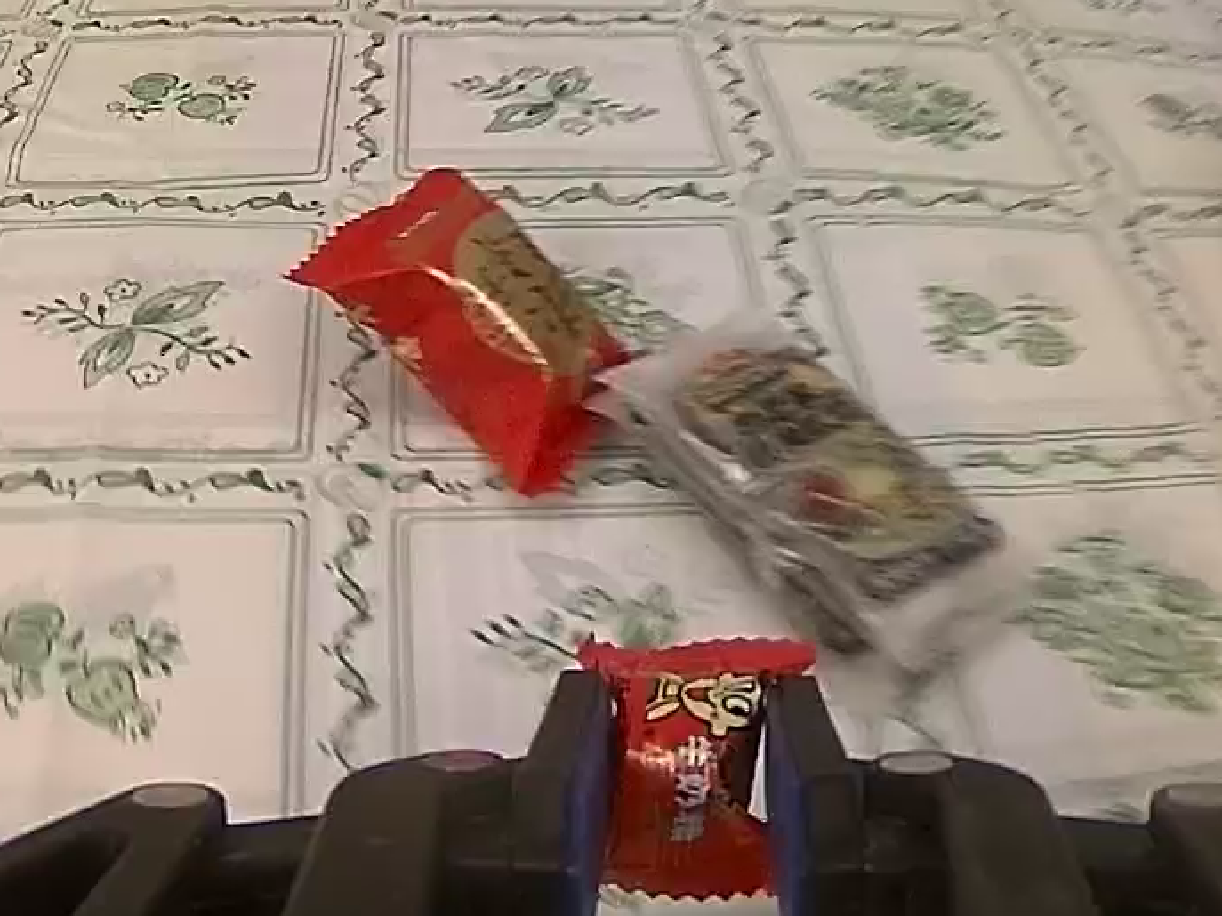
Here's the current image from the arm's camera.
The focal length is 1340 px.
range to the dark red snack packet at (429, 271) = 10 inches
